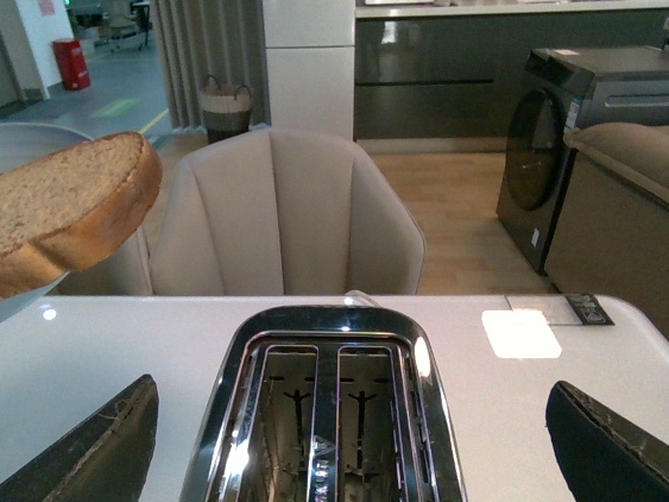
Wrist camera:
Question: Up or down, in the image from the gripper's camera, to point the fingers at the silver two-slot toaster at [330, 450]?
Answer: down

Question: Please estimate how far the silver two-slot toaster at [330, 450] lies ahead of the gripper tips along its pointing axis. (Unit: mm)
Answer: 108

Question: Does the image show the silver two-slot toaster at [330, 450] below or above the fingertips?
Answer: below

